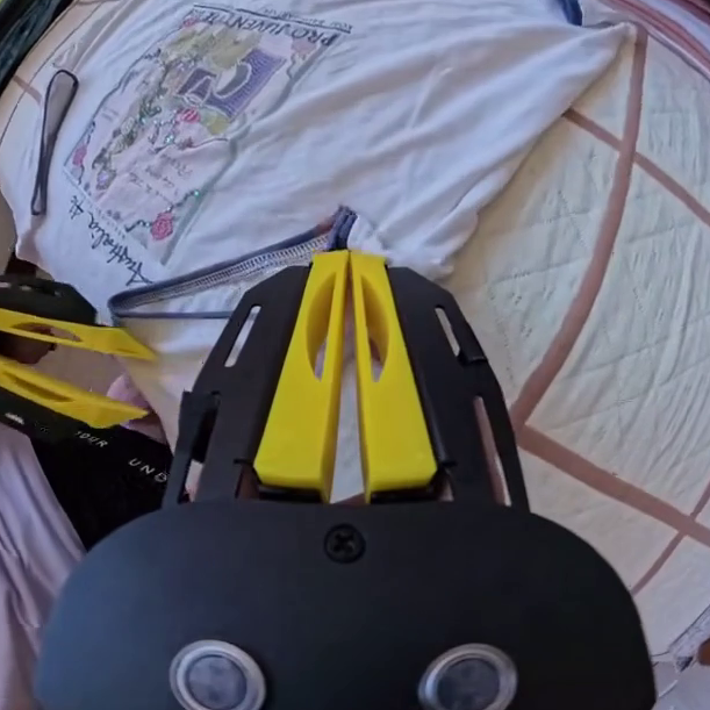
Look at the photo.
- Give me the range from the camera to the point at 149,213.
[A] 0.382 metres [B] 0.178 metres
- B
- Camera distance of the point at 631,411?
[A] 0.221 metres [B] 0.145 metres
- B
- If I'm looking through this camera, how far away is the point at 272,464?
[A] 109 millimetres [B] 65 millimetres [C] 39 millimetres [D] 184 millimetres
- B
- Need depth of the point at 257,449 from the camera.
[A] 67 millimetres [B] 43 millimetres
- A
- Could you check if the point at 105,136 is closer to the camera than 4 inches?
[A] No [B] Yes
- A
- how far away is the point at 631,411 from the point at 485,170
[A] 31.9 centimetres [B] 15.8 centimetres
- B
